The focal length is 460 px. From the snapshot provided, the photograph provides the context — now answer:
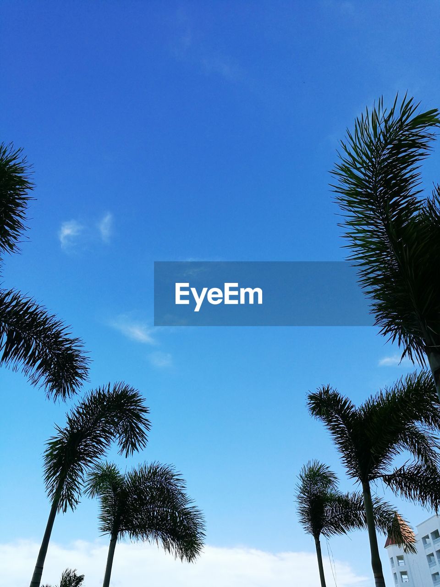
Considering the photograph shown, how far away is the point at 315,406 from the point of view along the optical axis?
46.3 feet

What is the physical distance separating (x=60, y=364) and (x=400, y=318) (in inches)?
301

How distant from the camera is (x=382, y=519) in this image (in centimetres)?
1577

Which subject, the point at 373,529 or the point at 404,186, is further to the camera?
the point at 373,529

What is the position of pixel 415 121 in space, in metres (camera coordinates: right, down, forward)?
(2.43, -2.13, 5.69)

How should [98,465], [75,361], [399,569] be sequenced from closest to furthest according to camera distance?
[75,361] → [98,465] → [399,569]

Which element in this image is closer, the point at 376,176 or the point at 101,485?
the point at 376,176

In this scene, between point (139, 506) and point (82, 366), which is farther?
point (139, 506)

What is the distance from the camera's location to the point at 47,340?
406 inches

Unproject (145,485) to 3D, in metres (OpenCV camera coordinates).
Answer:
(-3.04, 7.88, 18.86)

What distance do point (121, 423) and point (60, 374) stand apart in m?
2.86

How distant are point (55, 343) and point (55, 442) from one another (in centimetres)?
279

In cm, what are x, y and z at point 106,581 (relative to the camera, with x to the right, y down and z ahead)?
(-433, 1099, 1755)

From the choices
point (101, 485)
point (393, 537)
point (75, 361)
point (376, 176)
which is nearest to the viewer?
point (376, 176)

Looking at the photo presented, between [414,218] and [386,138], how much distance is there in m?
1.07

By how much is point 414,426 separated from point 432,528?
66124 millimetres

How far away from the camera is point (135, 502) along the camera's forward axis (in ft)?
60.7

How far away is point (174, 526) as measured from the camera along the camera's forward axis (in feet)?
60.2

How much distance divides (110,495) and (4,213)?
13346 mm

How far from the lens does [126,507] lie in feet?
60.5

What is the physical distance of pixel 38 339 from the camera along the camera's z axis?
1020 centimetres

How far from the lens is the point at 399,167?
5965mm

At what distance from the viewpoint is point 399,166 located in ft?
19.6
